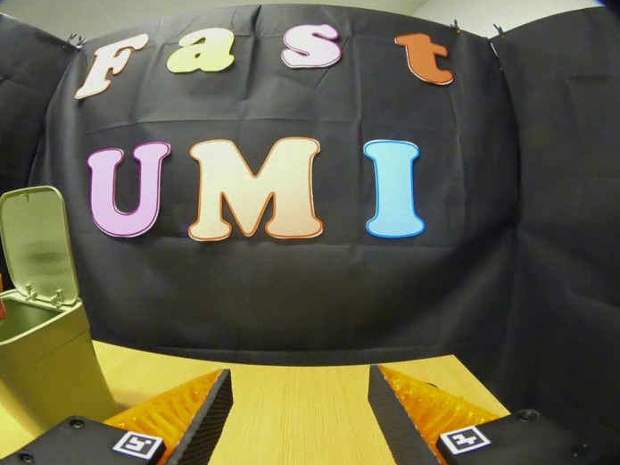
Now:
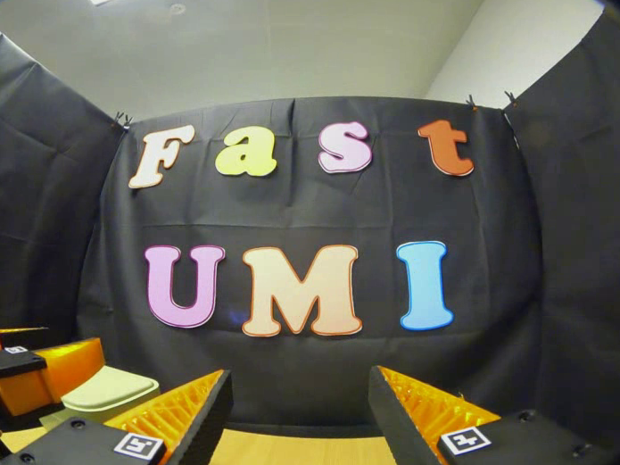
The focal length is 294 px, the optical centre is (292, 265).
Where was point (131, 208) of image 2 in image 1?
[76, 118]
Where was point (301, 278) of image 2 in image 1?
[255, 173]
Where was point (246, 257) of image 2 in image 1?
[194, 151]
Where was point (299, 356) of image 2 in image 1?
[252, 264]
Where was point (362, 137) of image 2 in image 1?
[332, 38]
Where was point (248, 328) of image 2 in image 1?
[194, 232]
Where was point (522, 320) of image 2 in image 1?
[496, 242]
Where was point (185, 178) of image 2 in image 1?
[133, 81]
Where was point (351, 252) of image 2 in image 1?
[313, 145]
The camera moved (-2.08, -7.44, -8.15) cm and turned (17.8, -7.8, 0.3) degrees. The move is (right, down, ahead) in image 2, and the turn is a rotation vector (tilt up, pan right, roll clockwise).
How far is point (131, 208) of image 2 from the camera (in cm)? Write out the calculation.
Same point in image 1: (76, 118)
Lens distortion: too large to triangulate
Depth ≈ 102.7 cm
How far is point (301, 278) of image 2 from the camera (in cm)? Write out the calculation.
Same point in image 1: (255, 173)
Lens distortion: too large to triangulate
Depth ≈ 88.8 cm
